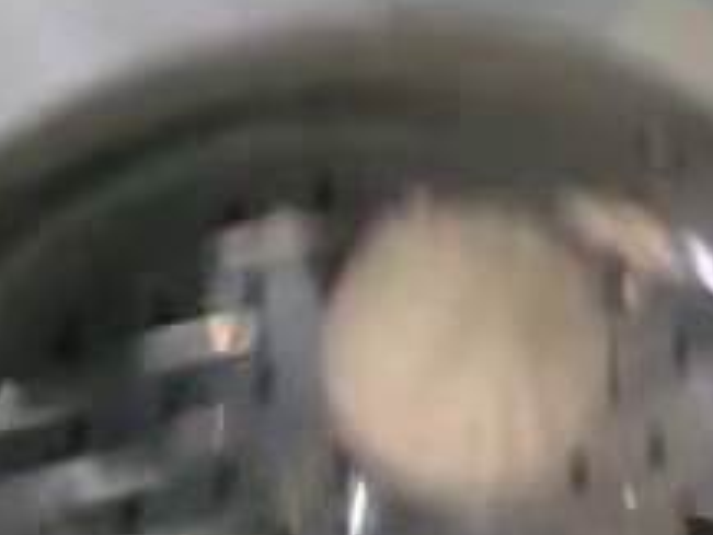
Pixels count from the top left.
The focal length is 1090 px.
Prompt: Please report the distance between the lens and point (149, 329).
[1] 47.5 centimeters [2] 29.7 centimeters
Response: [2] 29.7 centimeters

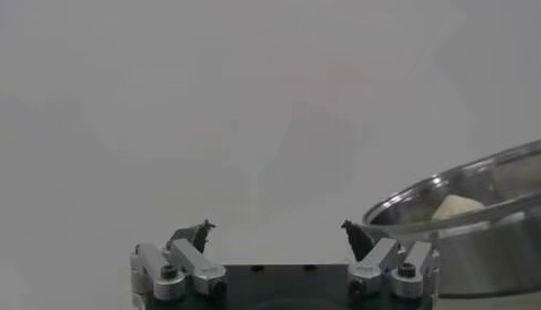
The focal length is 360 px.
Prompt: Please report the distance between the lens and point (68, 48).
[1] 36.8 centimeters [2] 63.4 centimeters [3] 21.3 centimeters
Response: [2] 63.4 centimeters

